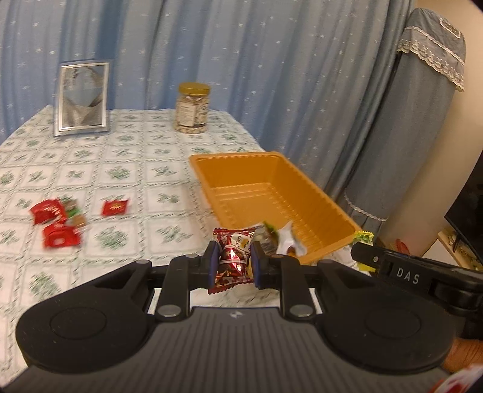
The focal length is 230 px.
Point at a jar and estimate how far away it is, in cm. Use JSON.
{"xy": [192, 108], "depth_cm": 60.4}
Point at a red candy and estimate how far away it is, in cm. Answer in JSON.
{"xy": [232, 260], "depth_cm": 13.7}
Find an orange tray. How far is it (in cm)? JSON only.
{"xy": [241, 172], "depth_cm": 47.1}
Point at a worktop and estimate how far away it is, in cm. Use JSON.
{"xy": [121, 169], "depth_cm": 43.6}
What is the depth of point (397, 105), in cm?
90.8
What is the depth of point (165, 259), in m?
0.297
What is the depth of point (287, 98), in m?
0.964
